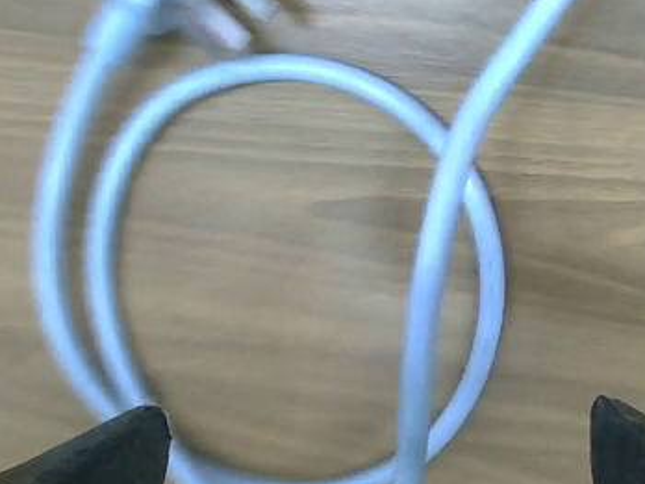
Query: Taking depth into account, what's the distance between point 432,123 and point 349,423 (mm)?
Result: 100
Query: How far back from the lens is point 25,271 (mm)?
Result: 261
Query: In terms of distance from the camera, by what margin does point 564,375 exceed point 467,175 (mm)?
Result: 28
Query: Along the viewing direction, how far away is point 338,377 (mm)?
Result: 233
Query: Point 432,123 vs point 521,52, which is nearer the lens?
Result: point 521,52
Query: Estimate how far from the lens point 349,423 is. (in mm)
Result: 236
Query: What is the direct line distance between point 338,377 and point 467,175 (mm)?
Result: 85
